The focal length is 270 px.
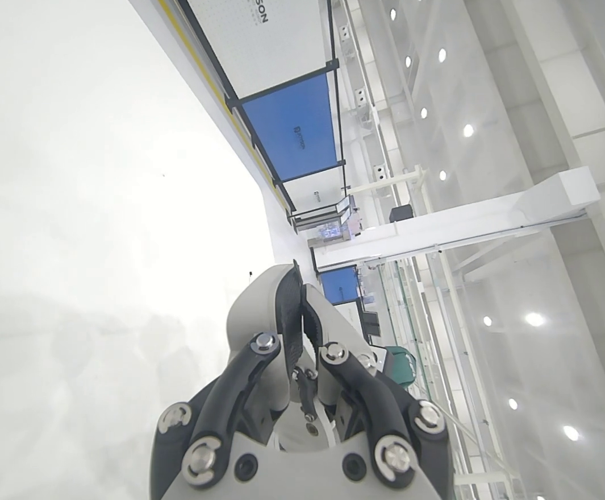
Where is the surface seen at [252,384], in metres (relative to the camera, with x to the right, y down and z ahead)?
(-0.016, 0.043, 0.077)

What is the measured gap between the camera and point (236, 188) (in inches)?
22.33

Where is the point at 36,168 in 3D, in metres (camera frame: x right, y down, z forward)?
(-0.184, -0.056, 0.180)

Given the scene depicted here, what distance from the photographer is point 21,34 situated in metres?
0.193

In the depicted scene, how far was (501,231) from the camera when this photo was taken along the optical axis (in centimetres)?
308.7

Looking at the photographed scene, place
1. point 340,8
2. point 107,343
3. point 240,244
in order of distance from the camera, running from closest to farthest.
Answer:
point 107,343 < point 240,244 < point 340,8

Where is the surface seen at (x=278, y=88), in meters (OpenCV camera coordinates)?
(-0.212, -1.370, 2.395)

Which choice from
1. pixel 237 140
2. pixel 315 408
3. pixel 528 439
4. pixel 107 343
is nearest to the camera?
pixel 315 408

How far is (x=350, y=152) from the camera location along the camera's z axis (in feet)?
15.398

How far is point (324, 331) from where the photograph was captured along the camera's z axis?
10.0 cm

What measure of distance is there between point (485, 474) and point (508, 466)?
0.383 metres

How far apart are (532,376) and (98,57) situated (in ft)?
14.941

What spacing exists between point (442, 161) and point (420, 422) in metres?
4.953

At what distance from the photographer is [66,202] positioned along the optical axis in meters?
0.195

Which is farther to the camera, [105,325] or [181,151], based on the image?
[181,151]

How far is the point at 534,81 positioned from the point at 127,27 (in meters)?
3.840

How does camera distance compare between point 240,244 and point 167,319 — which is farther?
point 240,244

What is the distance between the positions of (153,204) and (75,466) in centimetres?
24.1

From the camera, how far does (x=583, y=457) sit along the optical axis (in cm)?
235.0

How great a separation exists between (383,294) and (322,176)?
2529mm

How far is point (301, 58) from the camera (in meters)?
2.237

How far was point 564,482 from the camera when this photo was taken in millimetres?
2532

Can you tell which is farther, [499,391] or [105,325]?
[499,391]
